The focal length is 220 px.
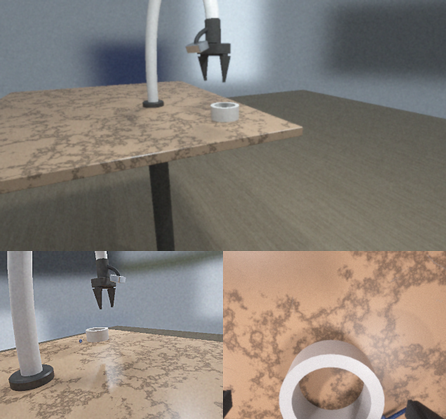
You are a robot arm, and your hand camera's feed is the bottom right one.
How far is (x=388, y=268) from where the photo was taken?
8.83 inches

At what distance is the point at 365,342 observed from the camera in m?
0.242

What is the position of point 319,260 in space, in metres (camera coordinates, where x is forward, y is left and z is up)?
(0.221, 0.016, 0.073)

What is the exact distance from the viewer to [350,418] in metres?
0.236

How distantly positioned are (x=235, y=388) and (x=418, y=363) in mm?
214

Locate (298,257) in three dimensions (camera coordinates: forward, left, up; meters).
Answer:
(0.220, 0.036, 0.076)

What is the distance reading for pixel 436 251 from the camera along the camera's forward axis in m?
0.221

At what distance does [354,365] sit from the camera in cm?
19.7

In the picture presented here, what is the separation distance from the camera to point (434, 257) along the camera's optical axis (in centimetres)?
22.3

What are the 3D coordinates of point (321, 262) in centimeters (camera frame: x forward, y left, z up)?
(22.1, 1.4, 7.1)

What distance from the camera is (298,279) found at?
225mm

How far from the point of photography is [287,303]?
0.756 ft

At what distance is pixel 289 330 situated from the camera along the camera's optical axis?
238 millimetres
